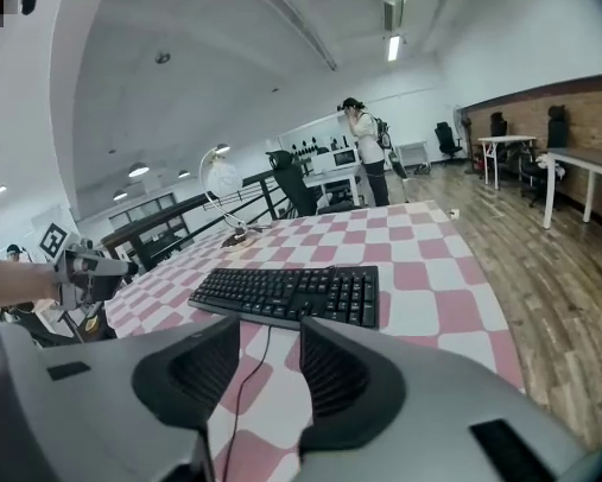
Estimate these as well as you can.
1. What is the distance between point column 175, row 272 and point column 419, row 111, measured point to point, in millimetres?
about 6421 millimetres
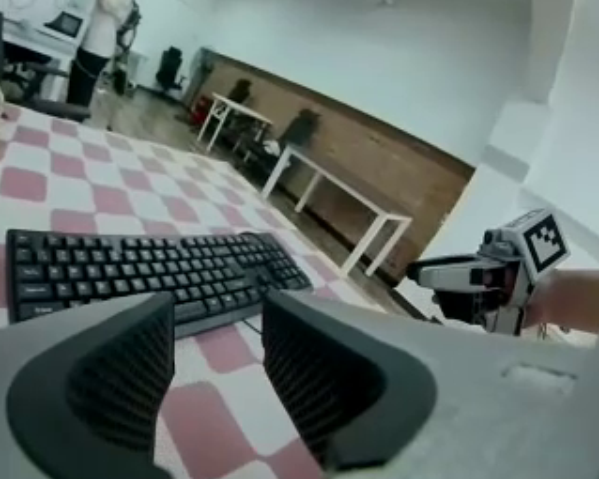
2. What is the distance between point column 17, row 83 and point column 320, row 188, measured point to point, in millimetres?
about 3613 millimetres
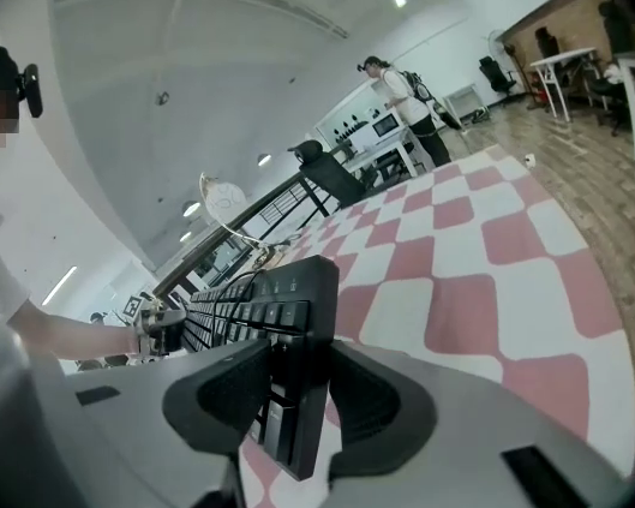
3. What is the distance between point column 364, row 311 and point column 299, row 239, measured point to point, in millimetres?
about 520 millimetres
